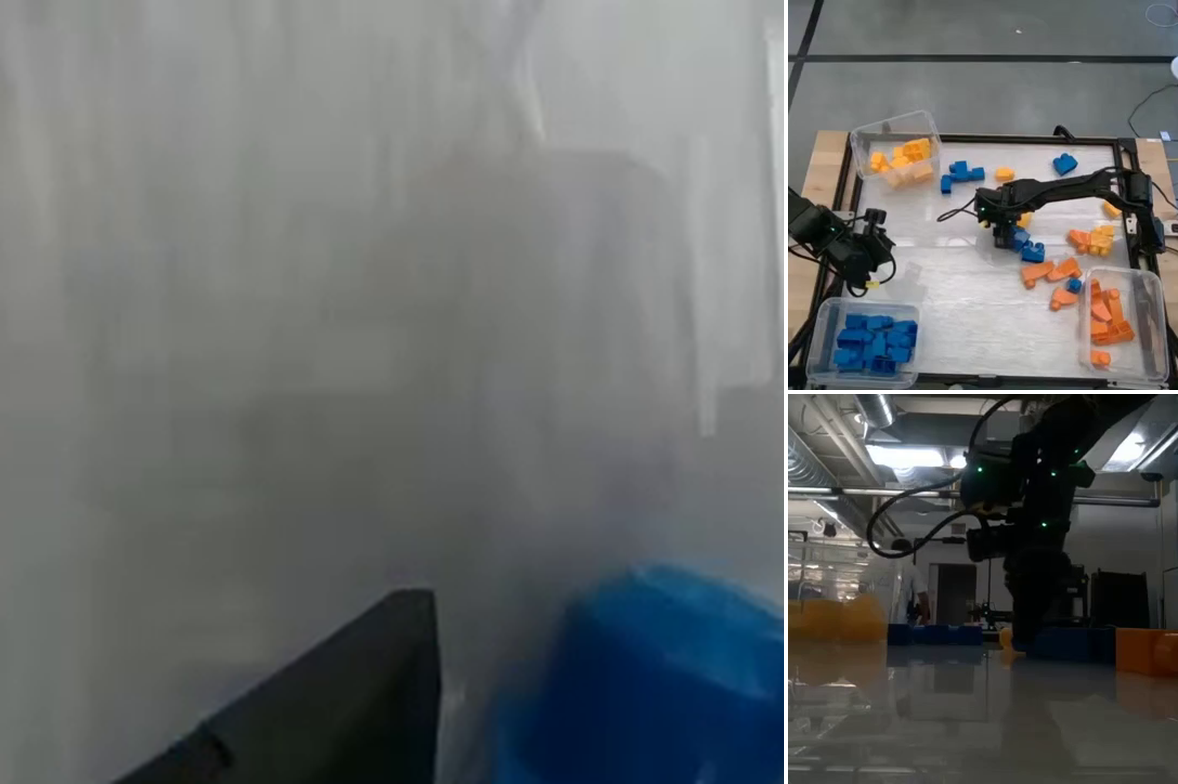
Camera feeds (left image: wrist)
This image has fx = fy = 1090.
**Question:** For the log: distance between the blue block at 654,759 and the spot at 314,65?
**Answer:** Straight-line distance, the blue block at 654,759 to the spot at 314,65: 7.8 cm.

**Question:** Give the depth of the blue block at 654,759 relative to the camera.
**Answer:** In camera coordinates, the blue block at 654,759 has a depth of 9.6 cm.

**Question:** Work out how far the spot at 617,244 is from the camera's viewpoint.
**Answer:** The z-distance from the camera to the spot at 617,244 is 11.6 cm.

